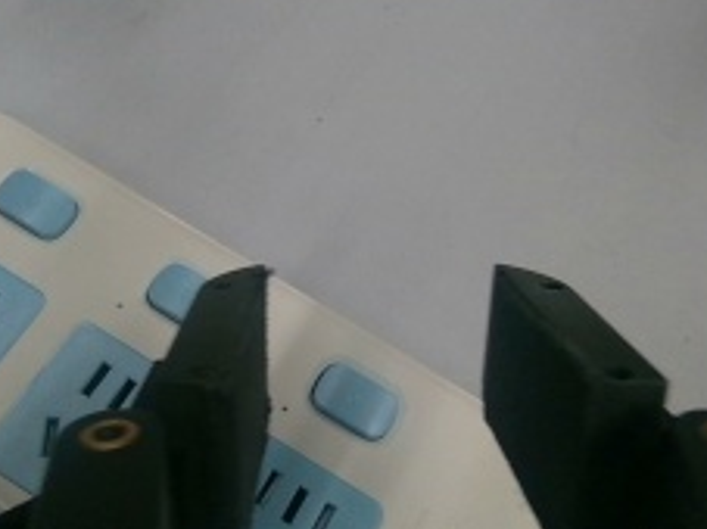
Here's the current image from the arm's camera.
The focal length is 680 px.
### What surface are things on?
They are on a plain, pale grey surface.

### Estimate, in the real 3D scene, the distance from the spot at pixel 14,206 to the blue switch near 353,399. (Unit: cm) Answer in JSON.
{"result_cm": 8.8}

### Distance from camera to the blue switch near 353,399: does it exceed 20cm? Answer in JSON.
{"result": false}

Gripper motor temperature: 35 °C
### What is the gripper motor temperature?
35 °C

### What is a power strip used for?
It lets several electrical devices be plugged in from one outlet.

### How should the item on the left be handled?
Grip its edges and keep metal out of the slots.

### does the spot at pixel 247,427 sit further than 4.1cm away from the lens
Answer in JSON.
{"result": true}

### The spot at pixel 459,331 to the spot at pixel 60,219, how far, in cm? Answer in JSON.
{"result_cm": 10.7}

